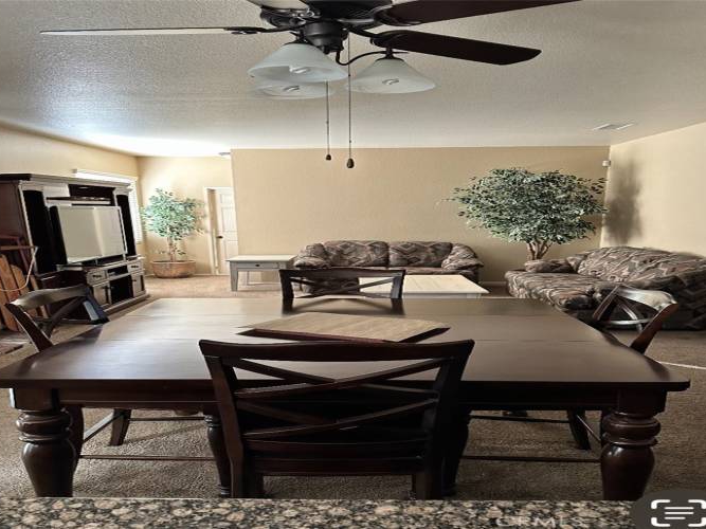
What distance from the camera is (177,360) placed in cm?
138

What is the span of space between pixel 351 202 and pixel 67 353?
18.5 feet

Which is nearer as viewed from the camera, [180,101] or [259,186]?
[180,101]

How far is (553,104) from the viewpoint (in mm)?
3831

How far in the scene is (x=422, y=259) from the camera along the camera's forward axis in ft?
21.4

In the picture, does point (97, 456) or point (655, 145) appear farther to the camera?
point (655, 145)

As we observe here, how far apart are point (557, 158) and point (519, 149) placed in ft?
1.97

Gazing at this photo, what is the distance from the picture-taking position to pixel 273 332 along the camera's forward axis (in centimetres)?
165

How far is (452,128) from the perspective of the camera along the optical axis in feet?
16.6

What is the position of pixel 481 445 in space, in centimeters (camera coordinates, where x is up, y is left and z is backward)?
(-95, -66, -227)

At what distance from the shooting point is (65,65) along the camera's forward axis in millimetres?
2614

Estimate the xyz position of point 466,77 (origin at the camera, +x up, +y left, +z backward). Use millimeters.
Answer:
(1313, -792, -3058)

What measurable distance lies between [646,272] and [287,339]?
4.37m

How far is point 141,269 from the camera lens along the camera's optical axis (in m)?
6.02

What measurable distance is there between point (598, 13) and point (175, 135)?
4.79 m

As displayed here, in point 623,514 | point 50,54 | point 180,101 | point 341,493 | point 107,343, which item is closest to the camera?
point 623,514

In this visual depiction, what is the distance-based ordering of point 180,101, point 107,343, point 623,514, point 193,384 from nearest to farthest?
1. point 623,514
2. point 193,384
3. point 107,343
4. point 180,101

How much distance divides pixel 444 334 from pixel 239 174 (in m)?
5.78

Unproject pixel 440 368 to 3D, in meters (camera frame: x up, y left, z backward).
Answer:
(-0.25, -0.21, -1.06)

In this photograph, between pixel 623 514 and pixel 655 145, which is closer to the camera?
pixel 623 514

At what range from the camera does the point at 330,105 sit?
3857 millimetres

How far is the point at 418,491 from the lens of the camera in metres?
1.23

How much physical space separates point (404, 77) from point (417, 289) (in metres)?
2.15
